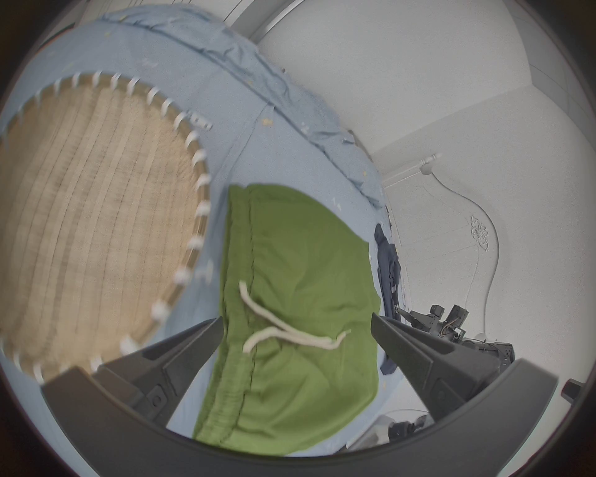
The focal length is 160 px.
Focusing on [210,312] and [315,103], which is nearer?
[210,312]

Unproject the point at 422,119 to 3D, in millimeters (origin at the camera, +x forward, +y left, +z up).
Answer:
(1110, -1237, 1189)

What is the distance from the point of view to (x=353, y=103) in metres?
1.134

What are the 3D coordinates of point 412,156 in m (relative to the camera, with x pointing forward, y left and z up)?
(1.174, -1.040, 0.745)

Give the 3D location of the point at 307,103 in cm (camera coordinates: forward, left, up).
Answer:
(46.7, -3.3, 48.0)

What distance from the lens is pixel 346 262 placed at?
37.9cm

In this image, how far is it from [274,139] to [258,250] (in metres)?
0.298

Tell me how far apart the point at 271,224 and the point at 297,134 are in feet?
1.239

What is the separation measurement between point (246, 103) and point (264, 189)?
0.902ft

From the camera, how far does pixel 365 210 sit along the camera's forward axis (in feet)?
2.284

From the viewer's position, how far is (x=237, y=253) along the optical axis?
17.3 centimetres

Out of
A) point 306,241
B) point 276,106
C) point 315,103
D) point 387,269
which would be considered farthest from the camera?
point 387,269

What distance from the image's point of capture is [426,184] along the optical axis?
0.955m

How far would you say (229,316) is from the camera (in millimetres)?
139

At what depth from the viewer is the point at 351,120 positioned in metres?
1.277

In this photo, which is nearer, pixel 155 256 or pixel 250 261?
pixel 155 256

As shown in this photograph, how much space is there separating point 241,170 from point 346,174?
52.2 cm

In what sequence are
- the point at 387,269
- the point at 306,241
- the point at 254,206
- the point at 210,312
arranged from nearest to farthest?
1. the point at 210,312
2. the point at 254,206
3. the point at 306,241
4. the point at 387,269

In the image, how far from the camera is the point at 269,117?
14.48 inches

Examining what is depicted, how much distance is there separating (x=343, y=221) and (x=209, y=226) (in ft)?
1.250

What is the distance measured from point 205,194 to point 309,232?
20.7 cm

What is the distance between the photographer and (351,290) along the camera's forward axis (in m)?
0.341

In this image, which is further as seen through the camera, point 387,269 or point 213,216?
point 387,269
